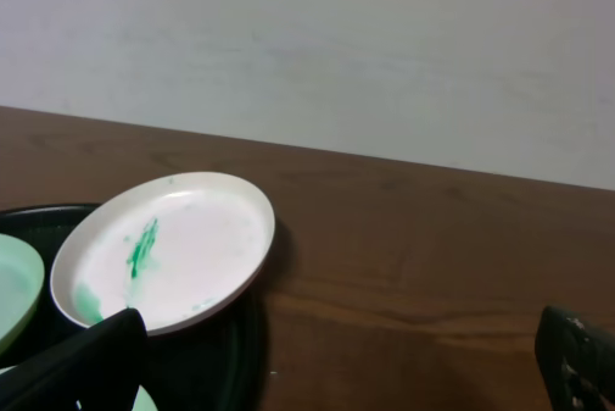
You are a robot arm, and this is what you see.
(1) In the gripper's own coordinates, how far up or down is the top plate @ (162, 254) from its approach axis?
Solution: down: 11.8 cm
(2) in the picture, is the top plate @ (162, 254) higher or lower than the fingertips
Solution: higher
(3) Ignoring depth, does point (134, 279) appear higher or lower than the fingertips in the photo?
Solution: higher
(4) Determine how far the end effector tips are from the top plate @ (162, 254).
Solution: about 29.2 cm
